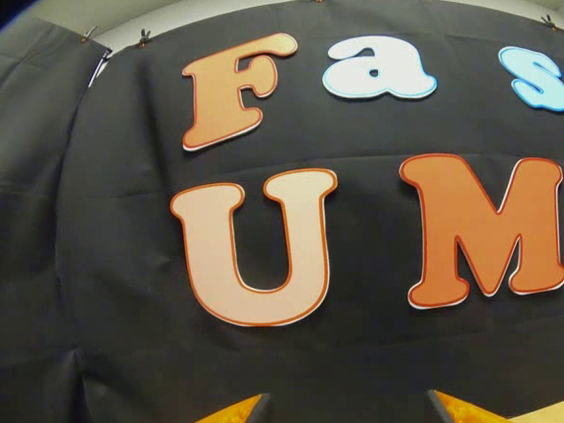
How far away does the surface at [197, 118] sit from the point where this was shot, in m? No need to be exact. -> 0.67 m.
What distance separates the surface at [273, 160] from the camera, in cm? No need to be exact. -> 60 cm.
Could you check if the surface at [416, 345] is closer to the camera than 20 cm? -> No.
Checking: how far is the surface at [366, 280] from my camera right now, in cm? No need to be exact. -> 52 cm.
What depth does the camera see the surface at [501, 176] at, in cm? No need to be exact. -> 48 cm.
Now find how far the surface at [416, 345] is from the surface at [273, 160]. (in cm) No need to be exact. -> 49 cm.
